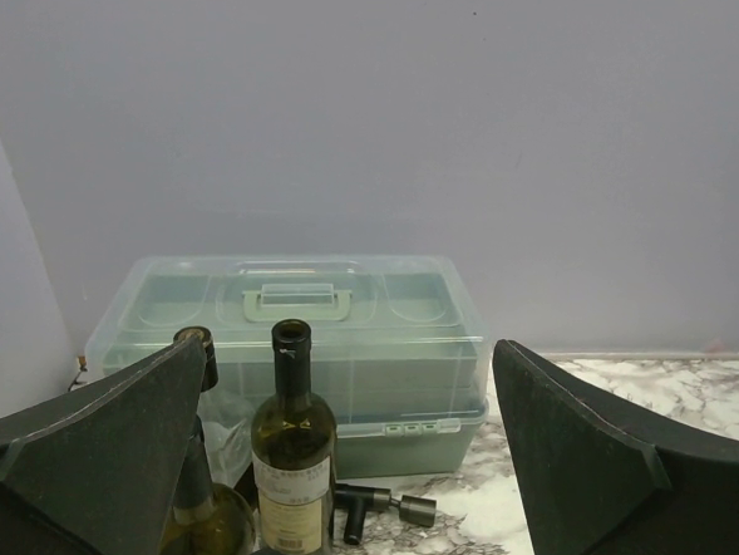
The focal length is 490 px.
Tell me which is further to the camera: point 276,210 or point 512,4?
point 276,210

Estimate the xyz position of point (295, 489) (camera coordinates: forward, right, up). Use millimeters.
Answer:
(405, -62, -176)

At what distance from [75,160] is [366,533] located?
57.2 centimetres

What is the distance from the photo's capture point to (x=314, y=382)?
19.45 inches

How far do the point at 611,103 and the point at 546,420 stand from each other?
643 millimetres

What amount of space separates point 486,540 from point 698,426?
391 mm

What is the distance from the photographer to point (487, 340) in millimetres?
512

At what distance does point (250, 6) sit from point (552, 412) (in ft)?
1.907

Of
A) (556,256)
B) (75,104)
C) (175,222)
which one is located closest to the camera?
(75,104)

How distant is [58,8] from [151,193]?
8.68 inches

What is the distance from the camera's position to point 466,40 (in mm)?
583

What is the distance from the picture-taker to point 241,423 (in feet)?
1.374

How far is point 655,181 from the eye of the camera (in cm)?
68.9

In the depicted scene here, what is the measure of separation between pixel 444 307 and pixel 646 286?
0.418 meters

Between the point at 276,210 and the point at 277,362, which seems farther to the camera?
the point at 276,210

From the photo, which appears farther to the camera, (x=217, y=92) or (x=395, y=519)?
(x=217, y=92)

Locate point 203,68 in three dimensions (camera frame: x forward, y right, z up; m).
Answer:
(0.578, -0.194, 0.244)

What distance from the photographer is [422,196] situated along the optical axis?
2.226 ft

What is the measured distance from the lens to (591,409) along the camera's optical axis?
0.294 feet

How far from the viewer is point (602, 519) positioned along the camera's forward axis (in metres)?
0.081

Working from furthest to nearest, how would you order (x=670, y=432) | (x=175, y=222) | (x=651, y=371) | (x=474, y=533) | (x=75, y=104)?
(x=651, y=371)
(x=175, y=222)
(x=75, y=104)
(x=474, y=533)
(x=670, y=432)

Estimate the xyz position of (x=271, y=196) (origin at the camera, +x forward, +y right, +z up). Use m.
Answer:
(0.663, -0.132, 0.108)

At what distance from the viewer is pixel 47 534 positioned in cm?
7.4
